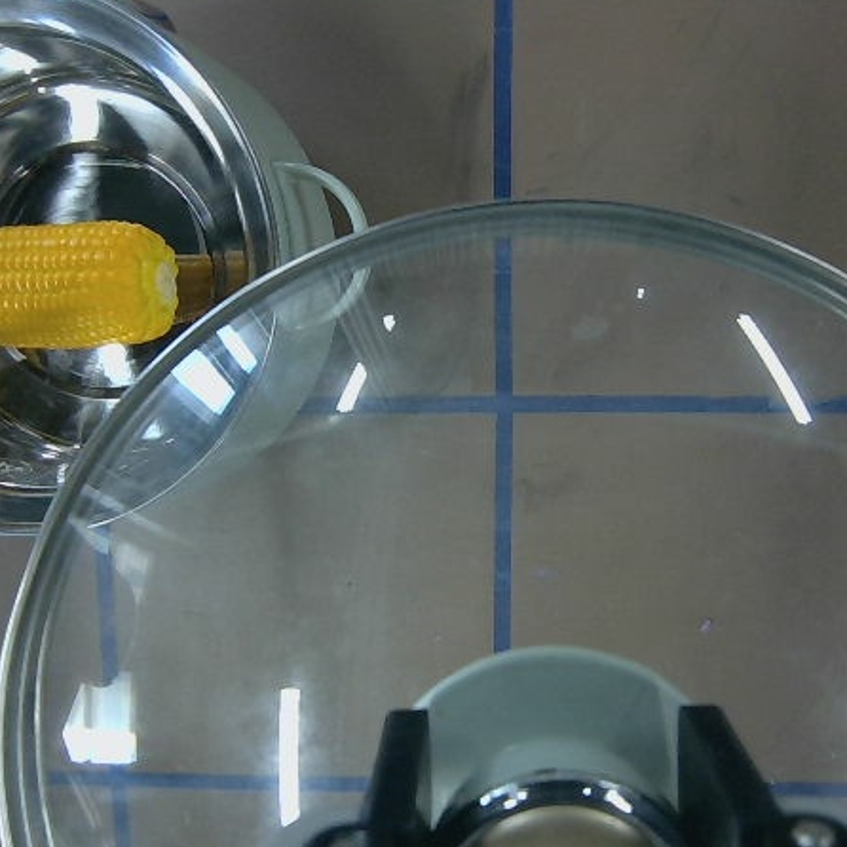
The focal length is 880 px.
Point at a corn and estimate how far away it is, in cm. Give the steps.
Location: (46, 285)
Edges: (21, 226), (27, 345)
Size in the image = √((27 - 21)² + (345 - 226)²) = 119 px
Physical size ≈ 4.8 cm
Depth = focal length × physical size / size in the image = 880 × 4.8 / 119 = 35.5 cm
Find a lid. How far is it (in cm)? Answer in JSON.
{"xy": [627, 432], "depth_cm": 50.6}
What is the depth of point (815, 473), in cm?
50.5
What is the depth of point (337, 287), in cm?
20.9
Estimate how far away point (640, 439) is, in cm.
50.6
